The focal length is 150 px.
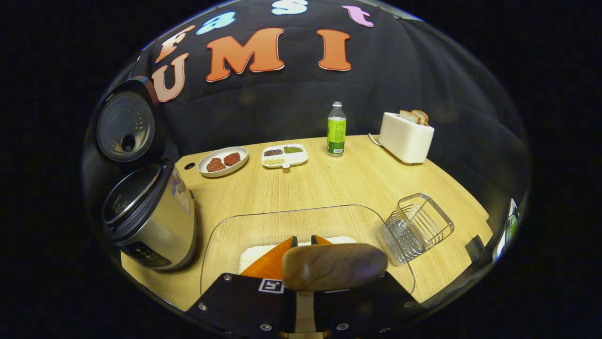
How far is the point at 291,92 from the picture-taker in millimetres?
595

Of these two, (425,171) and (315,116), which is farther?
(315,116)

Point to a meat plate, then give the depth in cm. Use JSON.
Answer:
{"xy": [222, 161], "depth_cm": 53.6}

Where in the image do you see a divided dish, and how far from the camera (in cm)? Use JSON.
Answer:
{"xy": [284, 156], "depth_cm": 51.6}

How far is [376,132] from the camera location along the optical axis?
0.744 meters

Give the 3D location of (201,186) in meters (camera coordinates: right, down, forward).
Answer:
(-0.324, 0.050, 0.414)

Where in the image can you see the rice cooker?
(148, 219)

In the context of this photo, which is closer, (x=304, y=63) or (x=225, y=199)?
(x=225, y=199)

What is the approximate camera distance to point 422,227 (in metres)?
0.213

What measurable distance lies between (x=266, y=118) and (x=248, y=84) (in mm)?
218

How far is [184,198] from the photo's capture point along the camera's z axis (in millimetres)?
220

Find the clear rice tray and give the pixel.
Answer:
(235, 235)

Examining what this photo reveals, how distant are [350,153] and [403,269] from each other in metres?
0.467

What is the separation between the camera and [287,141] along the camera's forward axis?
2.240 feet

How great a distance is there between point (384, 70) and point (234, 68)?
0.749 meters

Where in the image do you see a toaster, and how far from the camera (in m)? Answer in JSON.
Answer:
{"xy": [405, 136], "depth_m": 0.403}

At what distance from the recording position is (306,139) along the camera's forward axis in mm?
695

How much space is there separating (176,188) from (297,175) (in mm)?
315

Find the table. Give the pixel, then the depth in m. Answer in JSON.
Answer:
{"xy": [329, 183], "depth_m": 0.386}

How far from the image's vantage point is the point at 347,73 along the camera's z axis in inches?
21.59

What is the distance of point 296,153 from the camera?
0.529 meters

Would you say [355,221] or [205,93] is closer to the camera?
[355,221]

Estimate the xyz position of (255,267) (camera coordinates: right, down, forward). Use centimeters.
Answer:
(-3.3, 7.7, 8.5)
